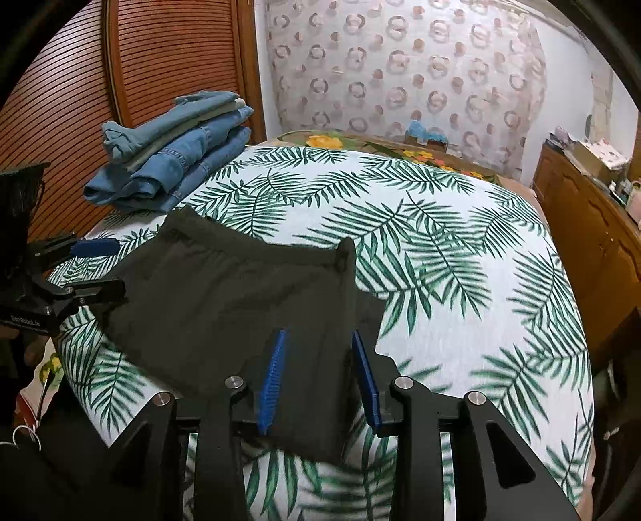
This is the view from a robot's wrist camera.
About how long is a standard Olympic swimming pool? A standard Olympic swimming pool is 50 metres long.
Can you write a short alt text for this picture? Robot grippers reach toward a dark garment on a bed, with a stack of folded denim near the far edge.
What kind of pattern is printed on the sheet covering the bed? The sheet has green palm-like leaves on a white background.
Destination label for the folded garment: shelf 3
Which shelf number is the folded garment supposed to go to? It is supposed to go to shelf 3.
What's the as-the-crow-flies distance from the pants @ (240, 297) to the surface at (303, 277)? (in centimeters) 4.9 centimetres
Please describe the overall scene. This is a bedroom with a bed in the middle, where a dark piece of clothing is laid out in front of black grippers with blue tips. Folded blue clothes are stacked at the left, beside a slatted wooden surface. A wooden cabinet with items on top stands at the right, and a patterned curtain hangs at the back.
